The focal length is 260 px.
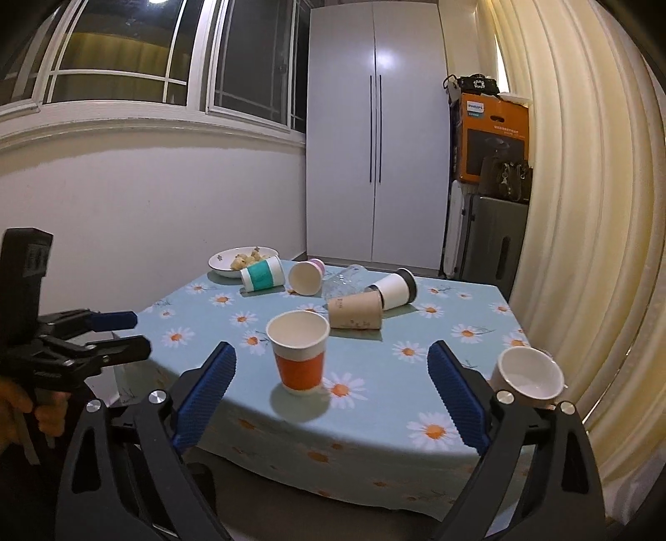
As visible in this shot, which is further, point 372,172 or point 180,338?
point 372,172

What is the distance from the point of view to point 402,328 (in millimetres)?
440

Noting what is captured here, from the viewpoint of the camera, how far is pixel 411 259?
5.777 ft

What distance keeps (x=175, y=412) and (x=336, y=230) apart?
1.83m

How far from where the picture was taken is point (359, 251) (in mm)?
1863

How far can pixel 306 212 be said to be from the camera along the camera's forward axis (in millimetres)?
1870

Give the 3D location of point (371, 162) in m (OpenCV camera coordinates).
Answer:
(0.283, -0.775, 1.594)

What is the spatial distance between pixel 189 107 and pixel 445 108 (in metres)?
1.50

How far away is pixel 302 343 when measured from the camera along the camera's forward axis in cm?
29.7

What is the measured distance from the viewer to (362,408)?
28.1 cm

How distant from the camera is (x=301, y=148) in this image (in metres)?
1.68

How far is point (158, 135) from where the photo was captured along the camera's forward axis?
0.63 metres

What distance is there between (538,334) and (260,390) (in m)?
1.25

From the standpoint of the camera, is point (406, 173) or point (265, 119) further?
point (406, 173)

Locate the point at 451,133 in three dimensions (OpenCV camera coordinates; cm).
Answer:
(80.1, -93.9, 135.2)

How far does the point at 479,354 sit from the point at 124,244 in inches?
37.60

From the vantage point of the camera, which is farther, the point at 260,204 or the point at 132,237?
the point at 260,204
